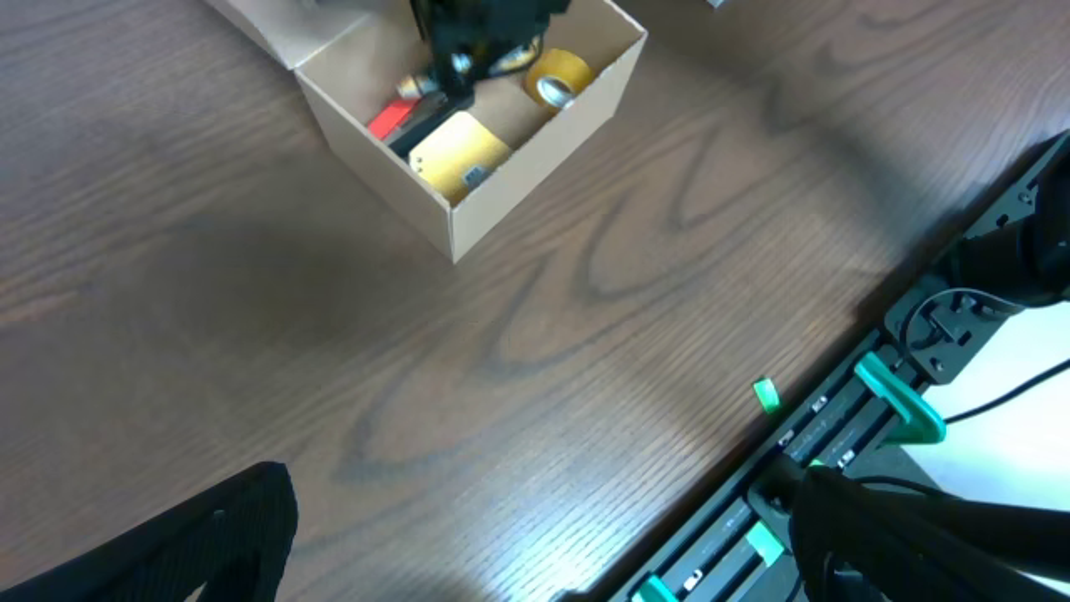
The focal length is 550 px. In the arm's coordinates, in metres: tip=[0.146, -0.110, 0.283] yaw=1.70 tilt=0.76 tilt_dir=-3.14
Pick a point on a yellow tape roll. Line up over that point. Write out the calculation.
Yellow tape roll: at (559, 77)
Spot straight below the gripper: (484, 471)
Error right in the picture ≈ 0.042 m
Error up in the picture ≈ 0.288 m
Picture right, in the arm's axes = (cos(yaw), sin(yaw)) = (cos(1.70), sin(1.70)) = (-0.129, 0.992)
Picture up, in the arm's axes = (-sin(yaw), cos(yaw)) = (-0.992, -0.129)
Move = error right · picture right + error up · picture up = 0.042 · (-0.129, 0.992) + 0.288 · (-0.992, -0.129) = (-0.291, 0.005) m
Goal = tip + move = (0.146, -0.110) + (-0.291, 0.005) = (-0.145, -0.105) m
Distance to move = √((-0.291)² + 0.005²) = 0.291 m
Lined up to begin with (within 0.02 m)? 0.291 ≥ 0.02, so no
